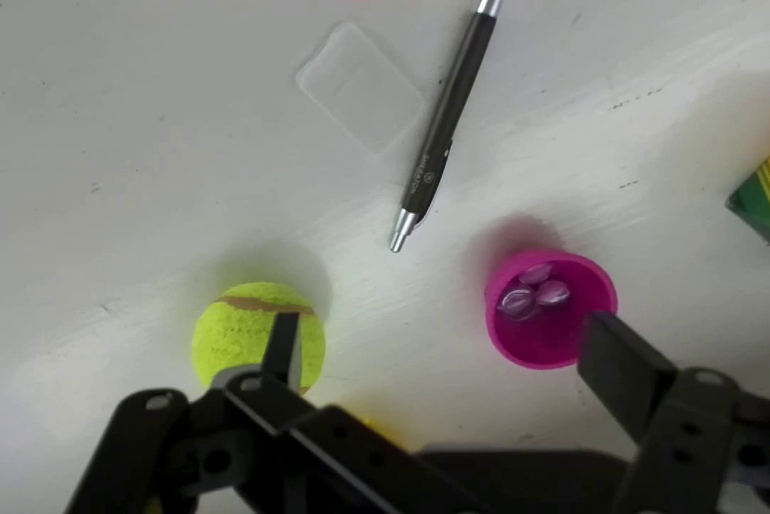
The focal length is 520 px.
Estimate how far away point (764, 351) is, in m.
0.284
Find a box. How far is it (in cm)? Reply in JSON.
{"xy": [764, 198], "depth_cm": 23.8}
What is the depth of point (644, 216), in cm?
25.8
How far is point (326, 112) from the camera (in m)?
0.244
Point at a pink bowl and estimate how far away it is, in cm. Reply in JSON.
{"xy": [536, 341], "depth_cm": 25.6}
